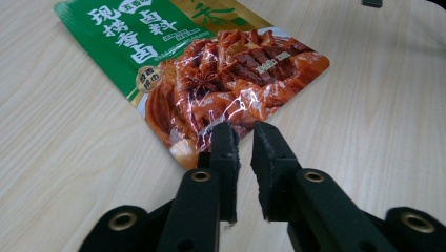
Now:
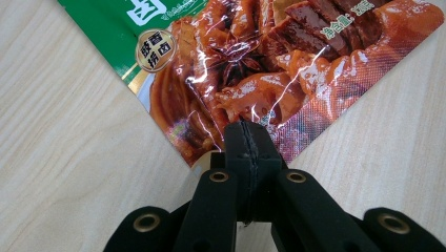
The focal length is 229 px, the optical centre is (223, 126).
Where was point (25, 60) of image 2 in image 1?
[56, 85]
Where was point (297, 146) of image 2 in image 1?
[239, 135]
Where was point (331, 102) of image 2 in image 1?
[262, 110]
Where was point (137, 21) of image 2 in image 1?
[137, 61]
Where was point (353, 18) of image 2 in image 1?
[277, 62]
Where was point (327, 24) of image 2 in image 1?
[260, 65]
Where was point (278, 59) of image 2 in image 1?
[228, 84]
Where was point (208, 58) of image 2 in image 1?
[183, 83]
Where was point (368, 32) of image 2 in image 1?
[285, 70]
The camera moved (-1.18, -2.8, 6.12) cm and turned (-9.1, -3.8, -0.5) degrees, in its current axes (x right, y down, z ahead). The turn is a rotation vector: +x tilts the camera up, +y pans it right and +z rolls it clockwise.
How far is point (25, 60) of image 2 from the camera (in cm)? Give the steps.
Same point in image 1: (56, 85)
Lens distortion: small
With the camera's turn undone = (56, 85) rotated by (9.1, 3.8, 0.5) degrees = (72, 47)
Disparity in x = 72 - 25 = 47 px
Pixels from centre = 72 - 223 = -151 px
Depth = (focal length × move right - pixels from centre × move ahead) / disparity = (229 × (-1.18) - (-151) × 6.12) / 47 = (-270.22 - (-924.12)) / 47 = 653.9 / 47 = 13.9 cm
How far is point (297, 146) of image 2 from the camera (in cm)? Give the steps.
Same point in image 1: (239, 135)
Lens distortion: small
With the camera's turn undone = (239, 135) rotated by (9.1, 3.8, 0.5) degrees = (255, 99)
Disparity in y = 99 - 146 = -47 px
Pixels from centre = 99 - 126 = -27 px
Depth = (focal length × move down - pixels from centre × move ahead) / disparity = (229 × (-2.8) - (-27) × 6.12) / (-47) = (-641.2 - (-165.24)) / (-47) = -475.96 / (-47) = 10.1 cm
